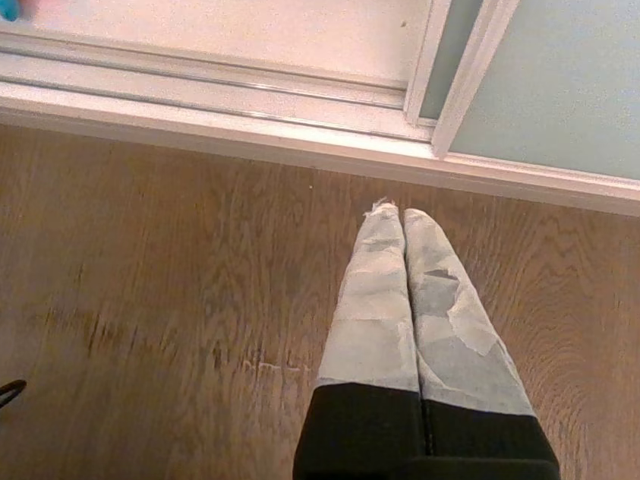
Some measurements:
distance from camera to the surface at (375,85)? That's 64.6 centimetres.
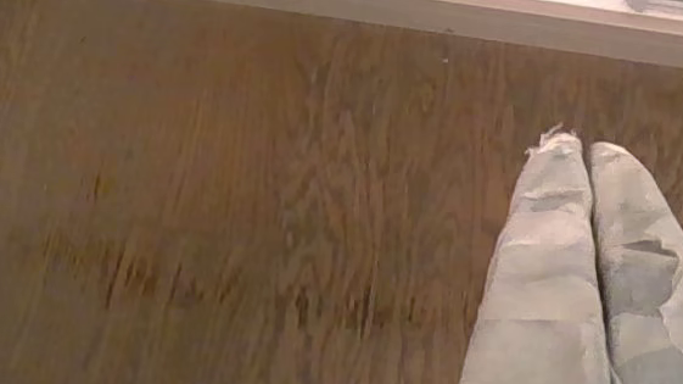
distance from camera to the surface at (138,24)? That's 79.5 centimetres.
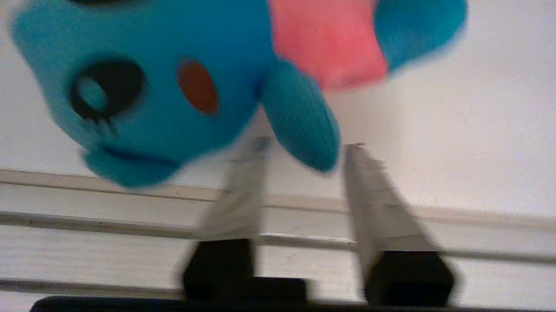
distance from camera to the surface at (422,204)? That's 21.2 centimetres.
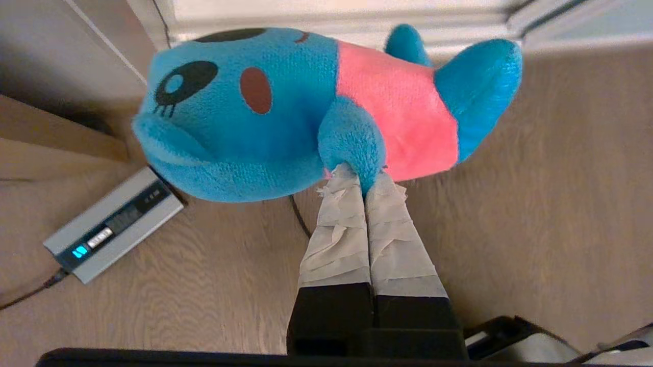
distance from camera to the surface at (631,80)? That's 98.0 centimetres.
